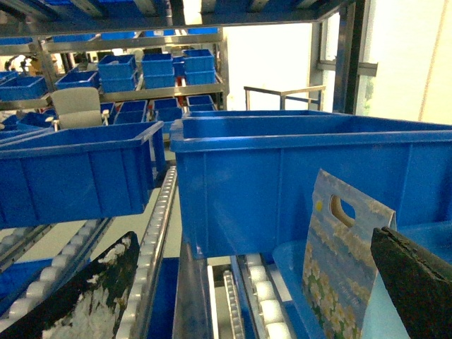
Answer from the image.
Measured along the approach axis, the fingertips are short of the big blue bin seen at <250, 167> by 246 mm.
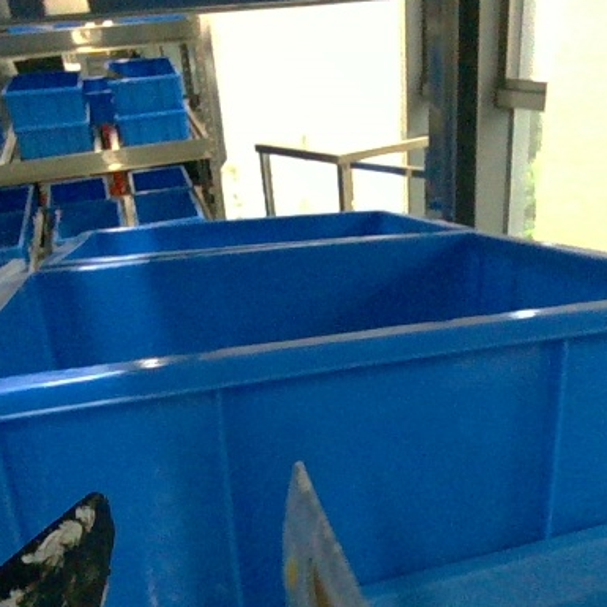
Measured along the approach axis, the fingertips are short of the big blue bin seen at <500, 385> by 220 mm.
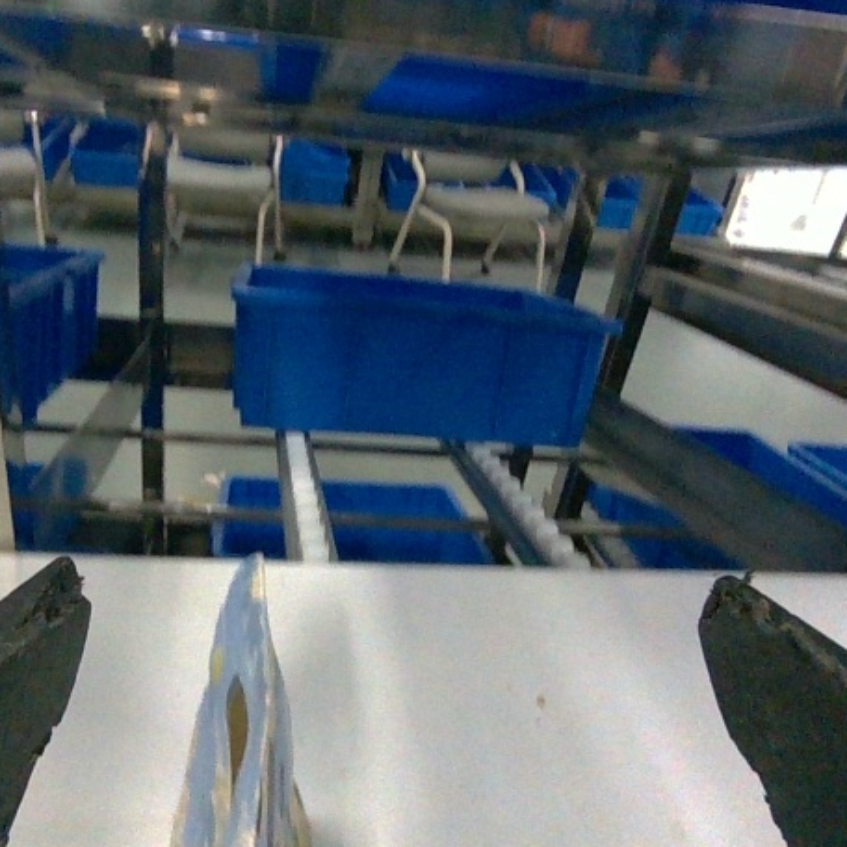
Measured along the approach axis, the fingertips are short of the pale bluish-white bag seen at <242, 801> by 44 mm.
